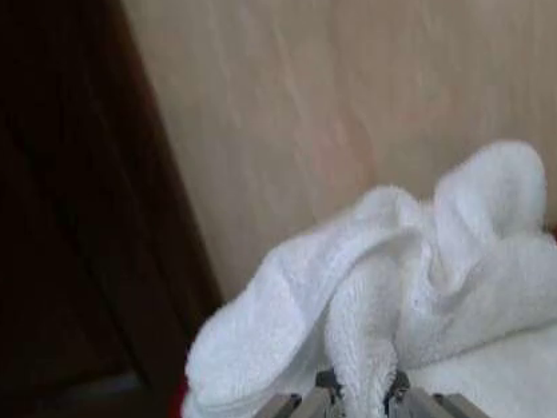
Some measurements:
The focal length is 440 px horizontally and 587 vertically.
Question: Give an estimate of the distance between the surface at (428,86) and the surface at (245,68). Report lengths in cm.
Answer: 13.7

Question: How far away from the viewer does the surface at (263,64) sit? Report lengths in cm.
Answer: 32.6

Question: How far are the surface at (263,64) and the surface at (235,44) from each other? Report lengths in cm.
Answer: 2.2

